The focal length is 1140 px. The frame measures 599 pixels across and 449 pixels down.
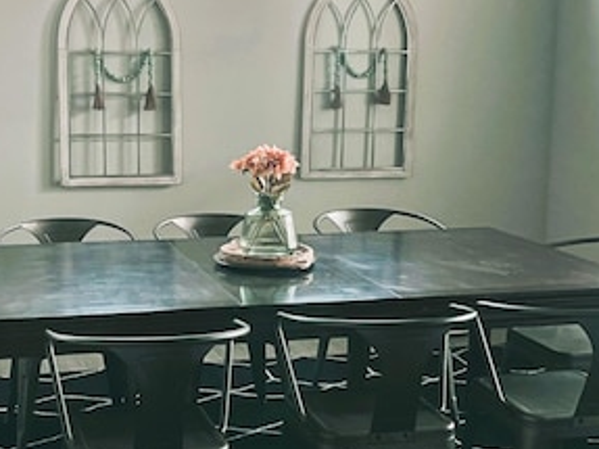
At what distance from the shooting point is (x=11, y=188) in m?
5.56

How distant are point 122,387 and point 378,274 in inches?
40.5

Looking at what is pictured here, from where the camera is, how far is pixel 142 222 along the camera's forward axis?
226 inches

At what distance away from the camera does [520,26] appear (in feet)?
20.1

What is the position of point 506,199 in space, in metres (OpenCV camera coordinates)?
(1.13, -0.14, 6.27)

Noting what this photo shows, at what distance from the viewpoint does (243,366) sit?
517 cm

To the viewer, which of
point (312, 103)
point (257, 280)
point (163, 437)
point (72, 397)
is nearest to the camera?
point (163, 437)

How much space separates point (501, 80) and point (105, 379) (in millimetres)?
2702

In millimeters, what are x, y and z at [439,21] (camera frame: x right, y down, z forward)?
(731, -1059, 5994)

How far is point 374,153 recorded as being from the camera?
6.02m

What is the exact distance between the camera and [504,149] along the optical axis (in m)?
6.21

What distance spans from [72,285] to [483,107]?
10.7 feet

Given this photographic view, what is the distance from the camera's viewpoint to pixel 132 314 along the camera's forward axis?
3111mm

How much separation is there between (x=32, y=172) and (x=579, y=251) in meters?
2.86

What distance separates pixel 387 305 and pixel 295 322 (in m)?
0.37

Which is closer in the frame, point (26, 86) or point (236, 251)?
point (236, 251)

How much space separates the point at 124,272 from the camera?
12.0ft

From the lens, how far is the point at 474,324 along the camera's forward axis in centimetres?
326

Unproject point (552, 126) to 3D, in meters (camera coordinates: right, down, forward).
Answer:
(1.38, -0.53, 6.25)

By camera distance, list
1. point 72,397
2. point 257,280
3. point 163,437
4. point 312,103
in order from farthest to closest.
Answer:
point 312,103
point 72,397
point 257,280
point 163,437

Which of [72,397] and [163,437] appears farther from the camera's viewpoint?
[72,397]

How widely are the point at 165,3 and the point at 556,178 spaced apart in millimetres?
2310

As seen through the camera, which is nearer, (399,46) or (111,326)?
(111,326)
